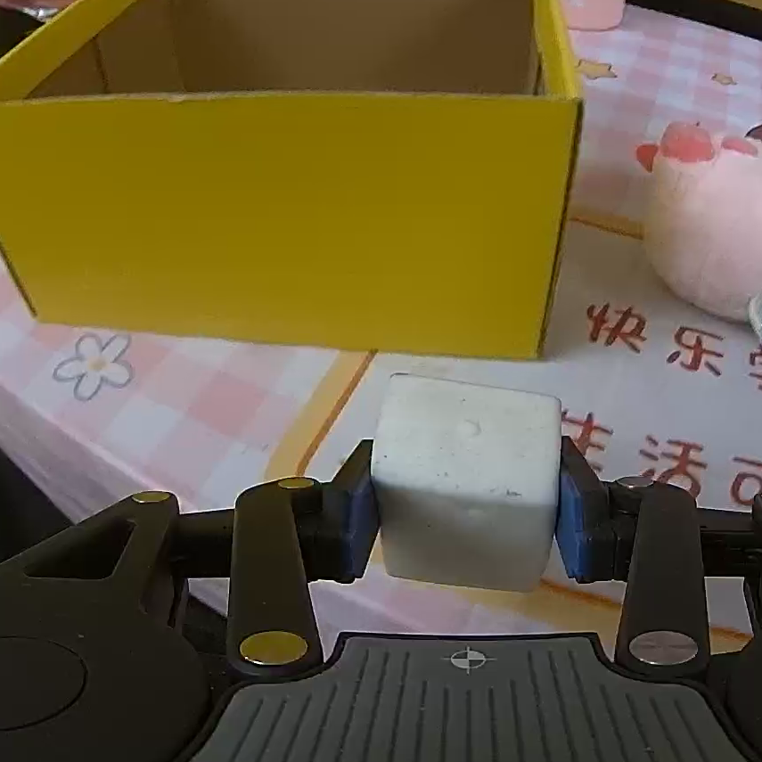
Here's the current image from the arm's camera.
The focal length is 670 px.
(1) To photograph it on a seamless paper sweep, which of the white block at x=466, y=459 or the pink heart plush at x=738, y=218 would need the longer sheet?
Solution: The pink heart plush
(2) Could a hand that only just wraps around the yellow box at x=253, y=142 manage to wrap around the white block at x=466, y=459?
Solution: Yes
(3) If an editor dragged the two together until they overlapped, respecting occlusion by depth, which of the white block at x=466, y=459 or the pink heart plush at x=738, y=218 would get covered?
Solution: The pink heart plush
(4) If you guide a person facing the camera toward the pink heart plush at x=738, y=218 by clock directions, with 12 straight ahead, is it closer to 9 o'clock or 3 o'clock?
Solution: 9 o'clock
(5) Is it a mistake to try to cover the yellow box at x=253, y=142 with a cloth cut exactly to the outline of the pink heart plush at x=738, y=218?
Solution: Yes
